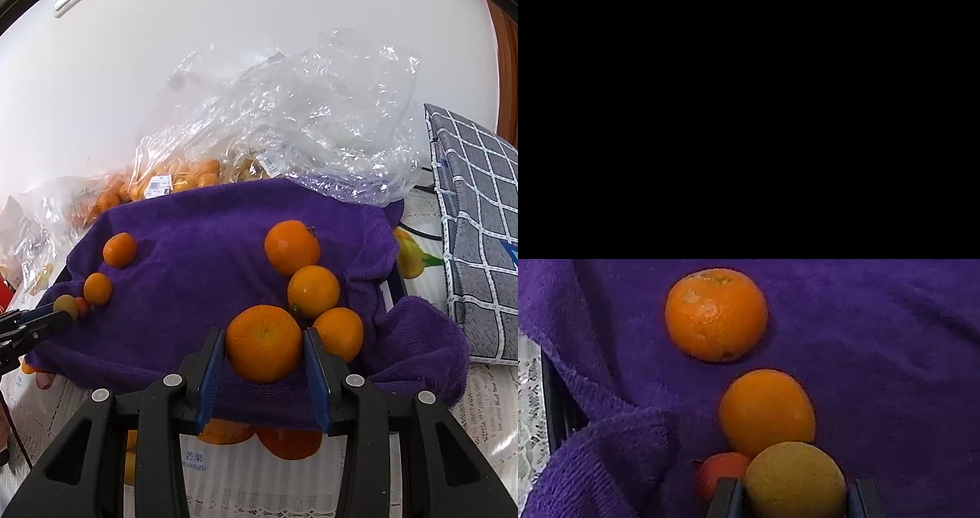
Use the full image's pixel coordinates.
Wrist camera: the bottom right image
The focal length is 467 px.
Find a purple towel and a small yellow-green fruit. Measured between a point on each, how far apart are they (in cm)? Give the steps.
Purple towel: at (916, 379), depth: about 21.5 cm
Small yellow-green fruit: at (795, 500), depth: about 11.1 cm
Offset across the image: about 6.4 cm
Depth offset = 21.5 - 11.1 = 10.4 cm
Total distance = sqrt(offset across the image^2 + depth offset^2) = sqrt(6.4^2 + 10.4^2) = 12.2 cm
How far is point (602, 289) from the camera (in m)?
0.195
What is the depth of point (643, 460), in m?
0.139
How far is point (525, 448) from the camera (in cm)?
14.5
